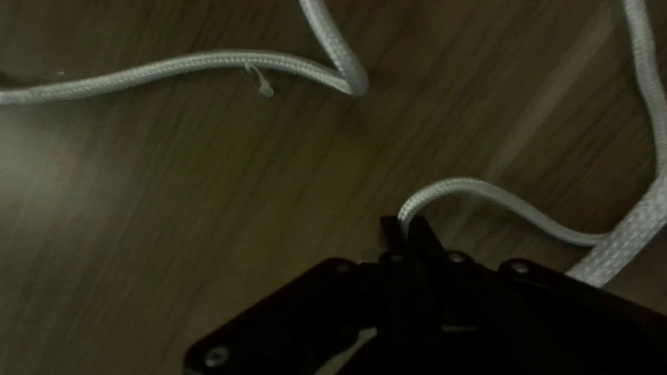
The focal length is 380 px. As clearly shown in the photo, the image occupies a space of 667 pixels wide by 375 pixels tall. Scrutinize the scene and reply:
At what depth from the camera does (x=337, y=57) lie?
5.88 inches

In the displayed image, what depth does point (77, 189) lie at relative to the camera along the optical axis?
17.3cm

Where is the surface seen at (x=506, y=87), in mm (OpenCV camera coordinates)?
(74, -45, 166)

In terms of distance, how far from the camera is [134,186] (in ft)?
0.57

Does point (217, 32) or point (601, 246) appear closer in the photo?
point (217, 32)

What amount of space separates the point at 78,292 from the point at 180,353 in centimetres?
5.8

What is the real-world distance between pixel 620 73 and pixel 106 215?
9.38 inches

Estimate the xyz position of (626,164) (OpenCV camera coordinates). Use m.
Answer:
(0.135, -0.012, 0.178)

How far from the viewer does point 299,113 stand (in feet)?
0.55

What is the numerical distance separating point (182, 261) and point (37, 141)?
0.08 metres

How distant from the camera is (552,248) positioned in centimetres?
18.9

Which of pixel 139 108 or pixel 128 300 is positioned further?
pixel 128 300

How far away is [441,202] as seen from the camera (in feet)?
0.59

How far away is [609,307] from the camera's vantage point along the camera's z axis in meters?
0.10

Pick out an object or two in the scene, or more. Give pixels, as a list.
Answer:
- thicker white rope (632, 236)
- thin white rope (469, 185)

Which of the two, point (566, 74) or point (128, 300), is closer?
point (566, 74)

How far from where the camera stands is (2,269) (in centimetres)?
18.2

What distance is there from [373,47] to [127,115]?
10.9 cm
